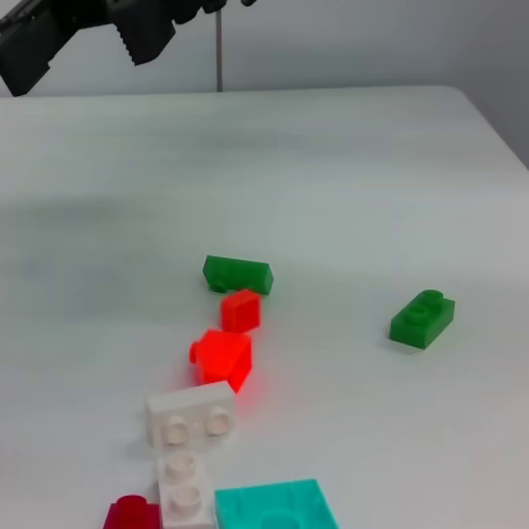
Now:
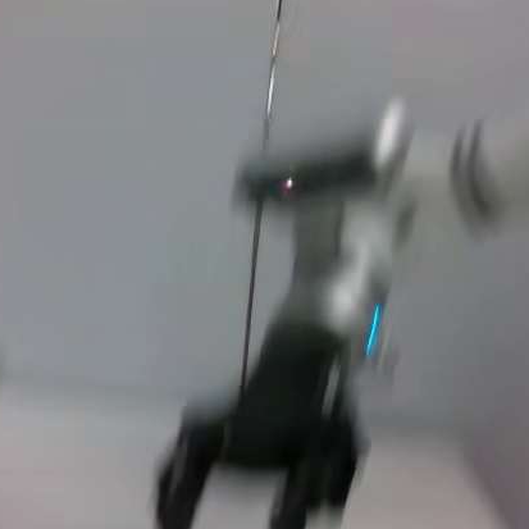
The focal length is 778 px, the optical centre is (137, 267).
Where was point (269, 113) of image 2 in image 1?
out of view
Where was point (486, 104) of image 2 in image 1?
out of view
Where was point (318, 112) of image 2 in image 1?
out of view
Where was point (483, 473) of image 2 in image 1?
[493, 111]
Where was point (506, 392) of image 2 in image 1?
[520, 12]
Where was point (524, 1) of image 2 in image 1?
out of view
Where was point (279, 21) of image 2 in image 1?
out of view
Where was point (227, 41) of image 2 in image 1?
out of view
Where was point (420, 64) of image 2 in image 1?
out of view
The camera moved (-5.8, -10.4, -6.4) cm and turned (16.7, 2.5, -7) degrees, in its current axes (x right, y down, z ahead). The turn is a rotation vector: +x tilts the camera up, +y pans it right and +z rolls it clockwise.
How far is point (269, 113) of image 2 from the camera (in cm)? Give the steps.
Same point in image 1: out of view, so can't triangulate
Depth ≈ 83.3 cm
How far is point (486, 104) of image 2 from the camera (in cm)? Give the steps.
Same point in image 1: out of view, so can't triangulate
Depth ≈ 79.0 cm
